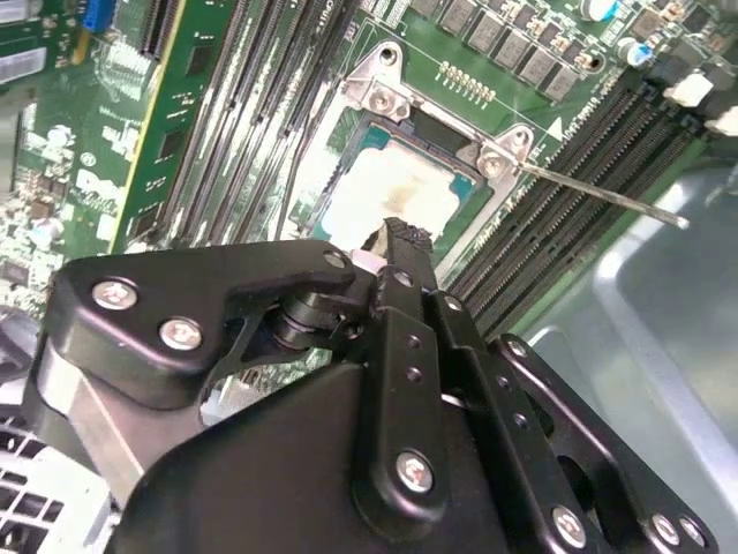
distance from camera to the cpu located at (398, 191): 17 centimeters.
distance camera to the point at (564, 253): 19 centimeters.
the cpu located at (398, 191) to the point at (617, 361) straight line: 10 centimeters.
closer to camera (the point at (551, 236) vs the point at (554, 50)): The point at (554, 50).
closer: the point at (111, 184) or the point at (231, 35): The point at (231, 35).
